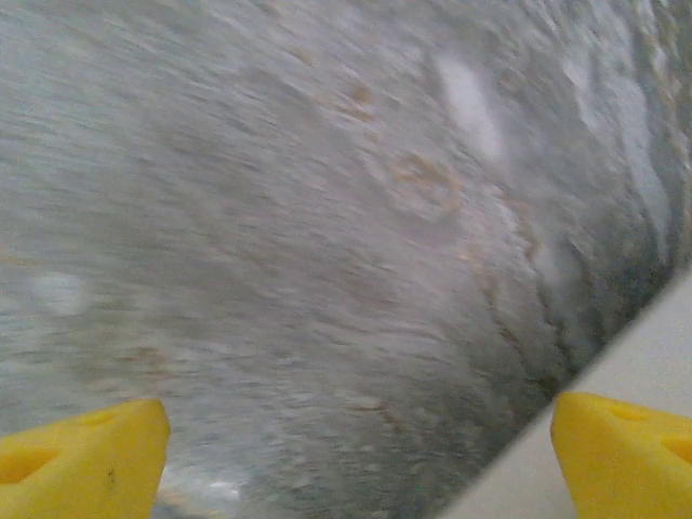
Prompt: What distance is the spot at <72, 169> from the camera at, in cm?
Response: 9.2

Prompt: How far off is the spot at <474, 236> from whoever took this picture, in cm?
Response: 12.8

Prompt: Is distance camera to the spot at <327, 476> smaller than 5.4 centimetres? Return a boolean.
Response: false

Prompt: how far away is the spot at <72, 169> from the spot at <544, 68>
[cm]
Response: 12.9

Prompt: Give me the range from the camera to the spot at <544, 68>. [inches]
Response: 4.9

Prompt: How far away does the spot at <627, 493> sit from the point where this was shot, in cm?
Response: 6.9

